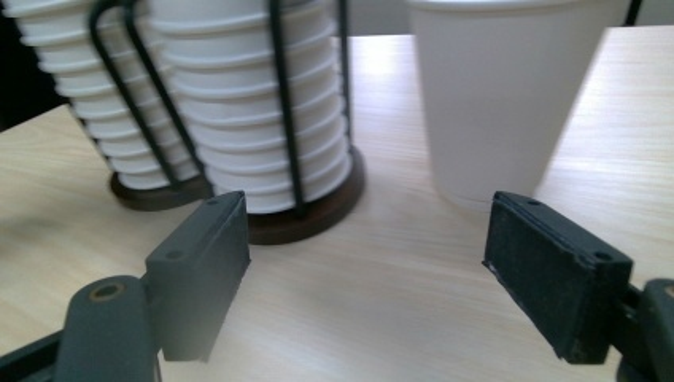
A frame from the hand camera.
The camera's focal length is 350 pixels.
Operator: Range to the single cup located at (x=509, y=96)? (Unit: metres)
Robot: In this image, the depth of the single cup located at (x=509, y=96) is roughly 0.146 metres.
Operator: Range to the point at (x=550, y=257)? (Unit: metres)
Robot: In this image, the depth of the point at (x=550, y=257) is roughly 0.073 metres.
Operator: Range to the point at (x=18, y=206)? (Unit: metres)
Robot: In this image, the depth of the point at (x=18, y=206) is roughly 0.276 metres.
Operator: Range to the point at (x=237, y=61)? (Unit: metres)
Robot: In this image, the depth of the point at (x=237, y=61) is roughly 0.142 metres.
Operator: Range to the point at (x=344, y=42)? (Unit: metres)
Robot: In this image, the depth of the point at (x=344, y=42) is roughly 0.191 metres.
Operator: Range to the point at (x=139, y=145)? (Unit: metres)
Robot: In this image, the depth of the point at (x=139, y=145) is roughly 0.218 metres.
